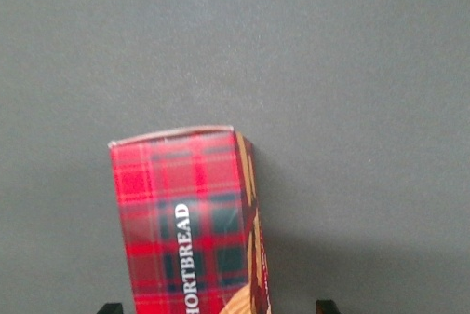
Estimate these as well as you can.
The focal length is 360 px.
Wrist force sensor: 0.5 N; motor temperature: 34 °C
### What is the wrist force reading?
The wrist force sensor reads 0.5 N.

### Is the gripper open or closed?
The gripper is open.

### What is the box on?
The box is on a plain grey surface.

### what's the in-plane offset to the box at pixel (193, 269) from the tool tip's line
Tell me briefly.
0.4 centimeters to the left and 3.5 centimeters up, roughly.

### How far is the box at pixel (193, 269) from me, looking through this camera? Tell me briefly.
It's 11.5 centimeters away.

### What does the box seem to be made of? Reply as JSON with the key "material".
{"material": "cardboard"}

